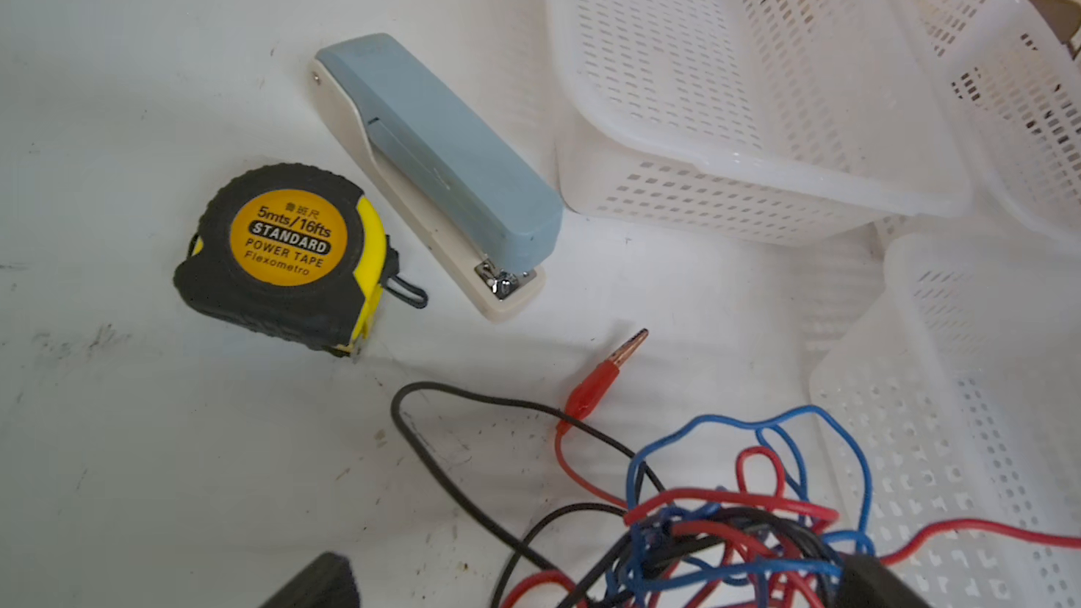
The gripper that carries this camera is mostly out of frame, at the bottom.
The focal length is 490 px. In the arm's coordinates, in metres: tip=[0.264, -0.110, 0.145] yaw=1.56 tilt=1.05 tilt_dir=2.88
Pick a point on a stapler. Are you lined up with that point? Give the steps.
Stapler: at (474, 201)
Where the gripper would land, going straight down: (459, 602)
Offset right in the image ≈ -0.023 m, ignoring height (the point only appears right of the landing spot because of the viewpoint)
Offset up in the image ≈ 0.139 m
Image right, in the arm's axes = (cos(yaw), sin(yaw)) = (cos(1.56), sin(1.56)) = (0.011, 1.000)
Image up, in the arm's axes = (-sin(yaw), cos(yaw)) = (-1.000, 0.011)
Move = offset right × image right + offset up × image up = -0.023 × (0.011, 1.000) + 0.139 × (-1.000, 0.011) = (-0.139, -0.021) m
Goal = tip + move = (0.264, -0.110) + (-0.139, -0.021) = (0.125, -0.131) m
Distance to move = √((-0.139)² + (-0.021)²) = 0.141 m
Lined up (within 0.02 m)? 0.141 ≥ 0.02, so no
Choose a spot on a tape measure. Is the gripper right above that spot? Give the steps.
Tape measure: at (287, 268)
Where the gripper would land, going straight down: (459, 602)
Offset right in the image ≈ -0.088 m
Offset up in the image ≈ 0.107 m
Image right, in the arm's axes = (cos(yaw), sin(yaw)) = (cos(1.56), sin(1.56)) = (0.011, 1.000)
Image up, in the arm's axes = (-sin(yaw), cos(yaw)) = (-1.000, 0.011)
Move = offset right × image right + offset up × image up = -0.088 × (0.011, 1.000) + 0.107 × (-1.000, 0.011) = (-0.108, -0.087) m
Goal = tip + move = (0.264, -0.110) + (-0.108, -0.087) = (0.156, -0.197) m
Distance to move = √((-0.108)² + (-0.087)²) = 0.139 m
Lined up (within 0.02 m)? 0.139 ≥ 0.02, so no
